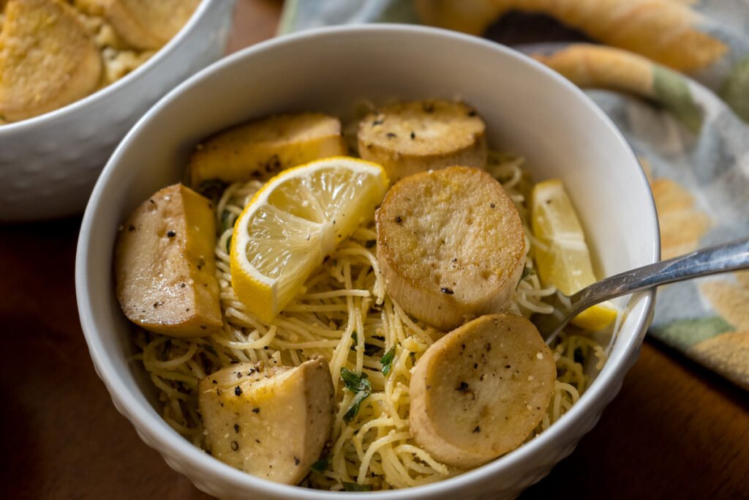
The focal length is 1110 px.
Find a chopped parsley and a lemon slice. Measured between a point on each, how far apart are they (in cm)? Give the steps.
Chopped parsley: pixel (356, 388), depth ~ 28.5 cm
Lemon slice: pixel (299, 227), depth ~ 29.7 cm
Difference across the image ~ 4.4 cm
Depth difference = 29.7 - 28.5 = 1.2 cm
Distance = sqrt(difference across the image**2 + depth difference**2) = sqrt(4.4**2 + 1.2**2) = 4.6 cm
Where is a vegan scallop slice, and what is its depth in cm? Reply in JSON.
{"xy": [450, 246], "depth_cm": 29.1}
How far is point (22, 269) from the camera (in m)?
0.339
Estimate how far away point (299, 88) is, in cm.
34.1
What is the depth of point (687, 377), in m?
0.321
